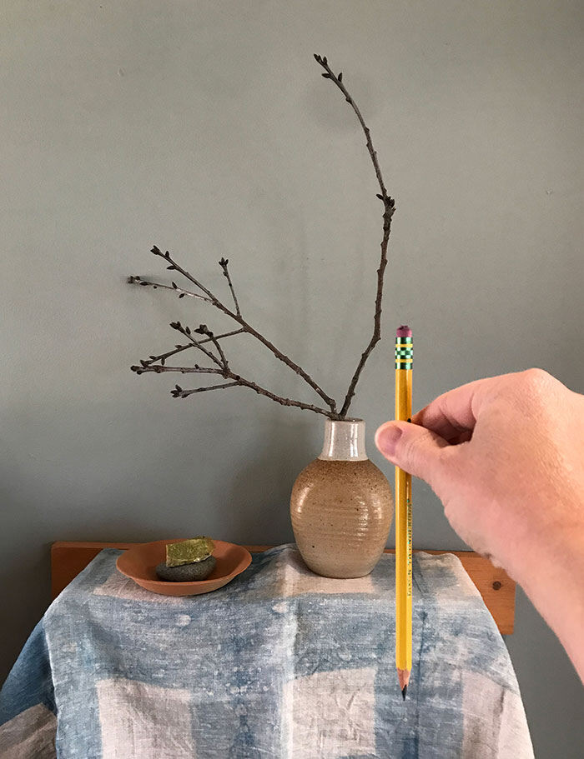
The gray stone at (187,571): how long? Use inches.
2.5 inches.

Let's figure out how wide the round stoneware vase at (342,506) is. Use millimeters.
111 millimeters.

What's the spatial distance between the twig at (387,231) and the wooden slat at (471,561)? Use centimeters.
41.7 centimeters.

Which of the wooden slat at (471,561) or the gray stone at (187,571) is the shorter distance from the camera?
The gray stone.

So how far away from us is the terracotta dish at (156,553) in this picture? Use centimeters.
103.9 centimeters.

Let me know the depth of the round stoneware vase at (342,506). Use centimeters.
94.7 centimeters.

